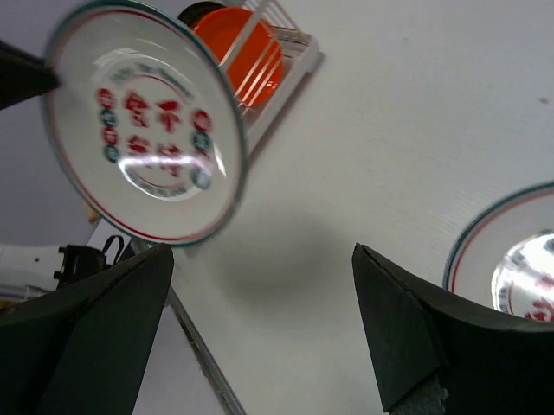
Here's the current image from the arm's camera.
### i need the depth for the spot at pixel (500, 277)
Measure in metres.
0.306m.

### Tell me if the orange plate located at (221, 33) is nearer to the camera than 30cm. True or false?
False.

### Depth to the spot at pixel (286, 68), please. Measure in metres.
0.562m.

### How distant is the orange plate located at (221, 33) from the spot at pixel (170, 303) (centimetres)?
46.1cm.

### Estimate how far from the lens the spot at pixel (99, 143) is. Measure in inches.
12.0in.

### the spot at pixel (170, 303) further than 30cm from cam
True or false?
True.

